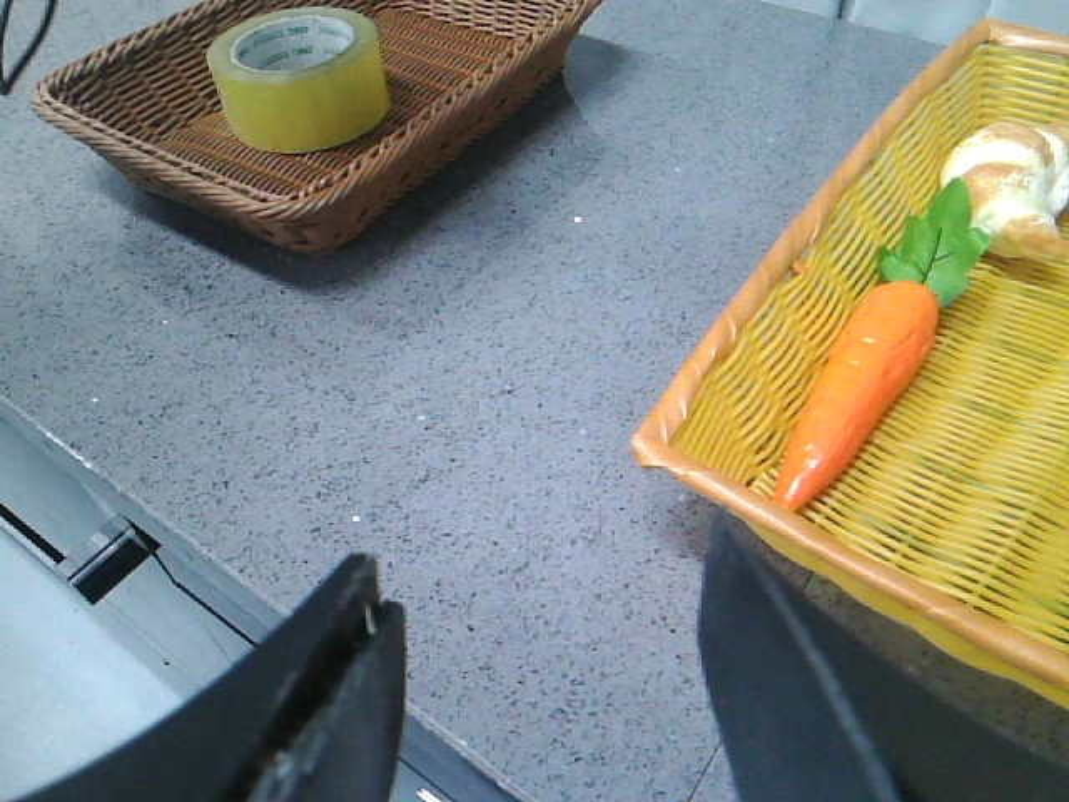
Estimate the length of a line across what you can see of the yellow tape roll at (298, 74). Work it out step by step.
Real span ≈ 10.5 cm
Edges: (219, 94), (381, 64)
Apparent span = √((381 − 219)² + (94 − 64)²) = 165 px
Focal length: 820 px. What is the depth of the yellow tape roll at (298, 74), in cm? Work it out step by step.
Distance = focal length × real span / apparent span = 820 × 10.5 / 165 = 52.2 cm
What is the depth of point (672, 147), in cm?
56.1
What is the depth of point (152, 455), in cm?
39.7
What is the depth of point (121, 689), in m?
1.151
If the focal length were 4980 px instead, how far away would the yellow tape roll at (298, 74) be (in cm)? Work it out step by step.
Distance = focal length × real span / apparent span = 4980 × 10.5 / 165 = 316.9 cm
